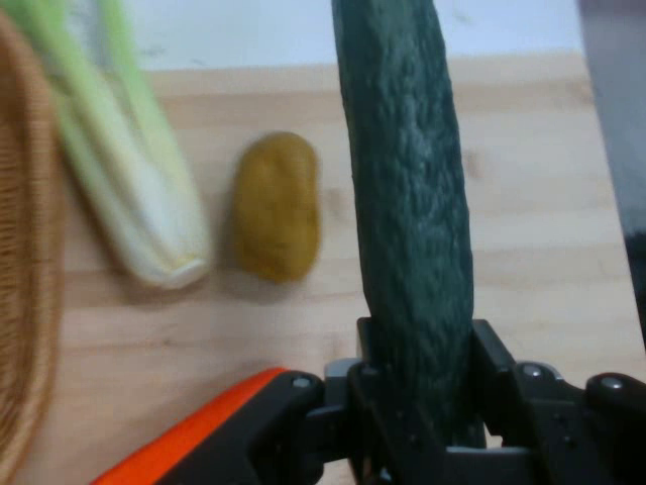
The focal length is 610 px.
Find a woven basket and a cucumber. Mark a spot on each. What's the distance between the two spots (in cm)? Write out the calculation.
Woven basket: at (30, 177), depth ≈ 32.2 cm
Cucumber: at (394, 71), depth ≈ 15.3 cm
Gap across the image ≈ 17.1 cm
Depth gap = 32.2 - 15.3 = 16.9 cm
Distance = sqrt(gap across the image^2 + depth gap^2) = sqrt(17.1^2 + 16.9^2) = 24.0 cm
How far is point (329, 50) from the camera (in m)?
0.426
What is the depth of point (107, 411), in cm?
36.6
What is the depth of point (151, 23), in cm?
42.6
